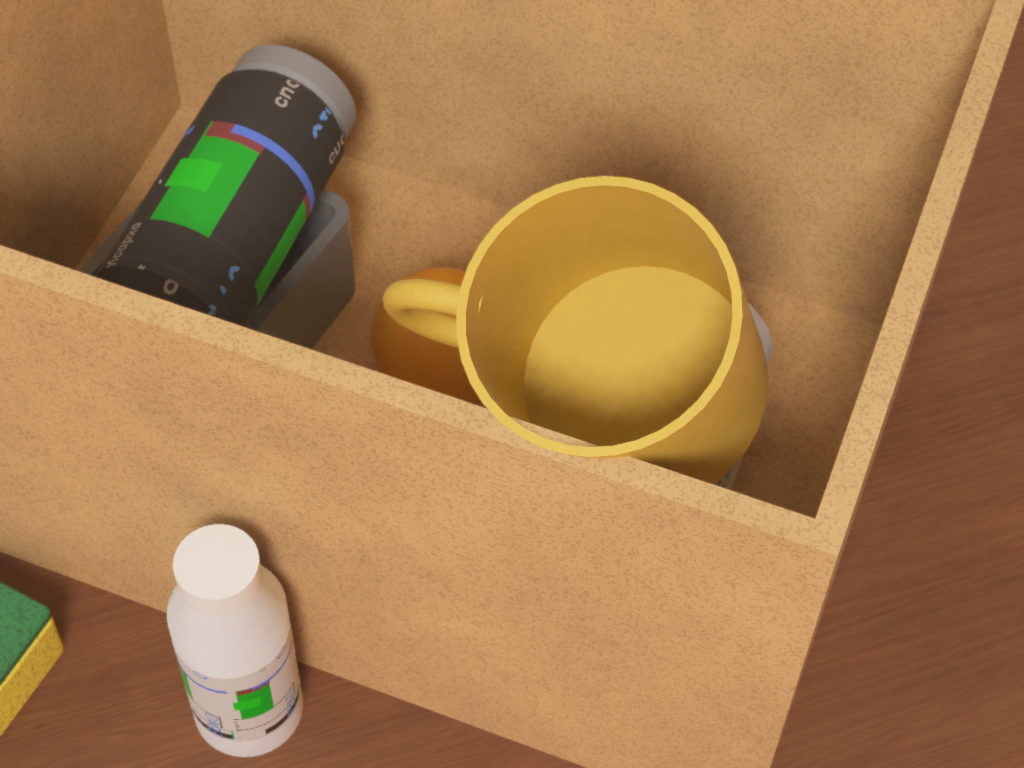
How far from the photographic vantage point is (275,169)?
802 mm

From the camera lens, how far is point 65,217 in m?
0.88

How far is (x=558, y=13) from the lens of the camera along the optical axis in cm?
81.7

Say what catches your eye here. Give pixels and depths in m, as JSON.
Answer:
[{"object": "bottle", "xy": [234, 643], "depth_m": 0.707}, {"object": "mug", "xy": [605, 327], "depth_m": 0.706}]

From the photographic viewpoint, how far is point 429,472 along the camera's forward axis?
638 mm

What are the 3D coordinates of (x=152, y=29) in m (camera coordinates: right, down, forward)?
(-0.165, -0.163, 0.907)

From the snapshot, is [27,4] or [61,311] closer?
[61,311]

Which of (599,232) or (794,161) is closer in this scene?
(599,232)

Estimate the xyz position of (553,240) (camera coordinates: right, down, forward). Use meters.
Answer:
(0.014, -0.048, 0.659)

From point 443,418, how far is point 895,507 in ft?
1.01

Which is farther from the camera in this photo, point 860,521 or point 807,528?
point 860,521

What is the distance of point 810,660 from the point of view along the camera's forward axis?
810 mm

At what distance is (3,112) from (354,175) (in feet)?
0.65

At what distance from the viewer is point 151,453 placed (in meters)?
0.70

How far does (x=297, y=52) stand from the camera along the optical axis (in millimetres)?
832

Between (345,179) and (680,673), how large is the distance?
352 millimetres

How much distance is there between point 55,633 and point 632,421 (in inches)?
10.19

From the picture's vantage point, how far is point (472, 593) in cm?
69.7
